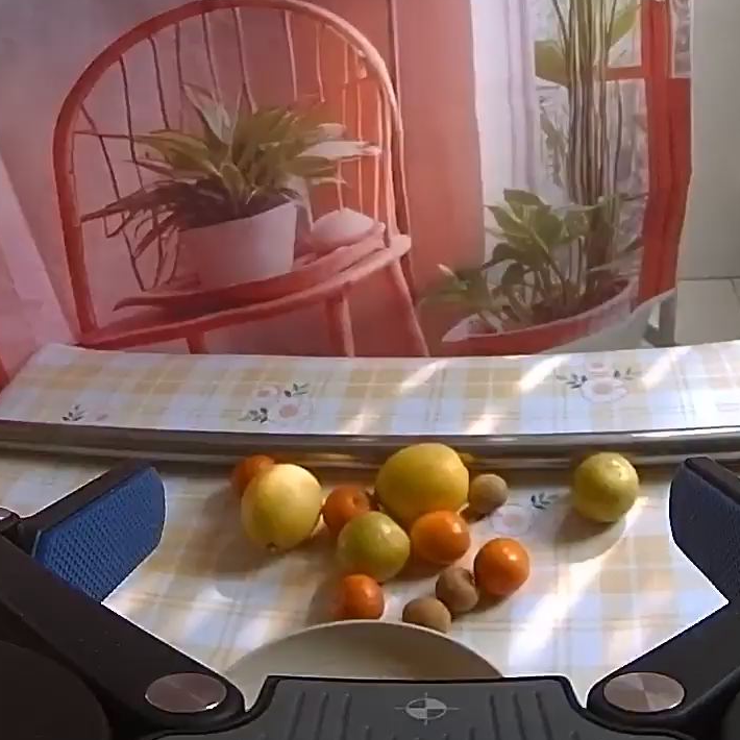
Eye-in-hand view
**To get the cream plate at [402, 651] onto the lemon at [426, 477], is the required image direction down or up?**
Up

**The yellow checked floral cloth at [606, 595] remains still. In the picture, must the lemon travel down or up to get to it?**
Down

**Holding the camera still, in which sideways direction must the yellow checked floral cloth at [606, 595] be moved to be centred in the image?**
Left

**in the frame, does the cream plate at [402, 651] sit left or right of the yellow checked floral cloth at [606, 595]?**
Left

**Hey, quick question: would the lemon be narrow enough for the gripper if the fingers open to 40 mm? Answer yes or no.**
No

**Which direction, right or left, gets the lemon over to the yellow checked floral cloth at [606, 595]?**
Right

